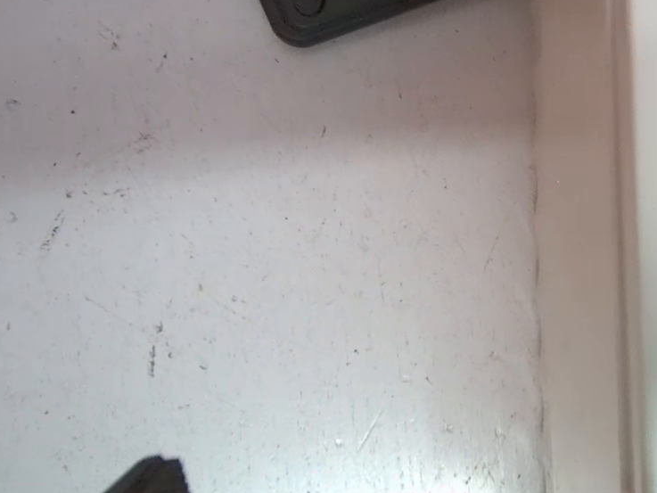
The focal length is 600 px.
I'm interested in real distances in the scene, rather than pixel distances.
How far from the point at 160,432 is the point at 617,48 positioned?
0.688 feet

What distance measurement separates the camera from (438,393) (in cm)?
25.7

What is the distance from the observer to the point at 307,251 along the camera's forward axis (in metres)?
0.255

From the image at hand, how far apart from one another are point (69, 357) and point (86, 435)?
1.03 inches

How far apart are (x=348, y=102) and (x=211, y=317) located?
3.61 inches

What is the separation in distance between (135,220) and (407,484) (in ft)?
0.463

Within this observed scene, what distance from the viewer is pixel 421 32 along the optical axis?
0.816 feet

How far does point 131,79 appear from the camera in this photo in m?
0.252

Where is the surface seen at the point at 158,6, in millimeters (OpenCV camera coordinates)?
(-60, -86, 251)

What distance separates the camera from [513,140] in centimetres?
25.1

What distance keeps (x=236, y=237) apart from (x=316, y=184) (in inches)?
1.34

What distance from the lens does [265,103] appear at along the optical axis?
0.252 metres

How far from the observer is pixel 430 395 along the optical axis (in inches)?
10.11

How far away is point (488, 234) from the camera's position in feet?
0.830

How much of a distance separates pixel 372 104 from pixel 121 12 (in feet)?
0.311

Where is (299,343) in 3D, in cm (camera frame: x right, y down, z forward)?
(-0.7, 3.4, 25.6)

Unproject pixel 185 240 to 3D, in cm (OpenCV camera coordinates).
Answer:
(-4.8, -0.4, 25.5)

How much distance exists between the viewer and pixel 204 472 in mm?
259
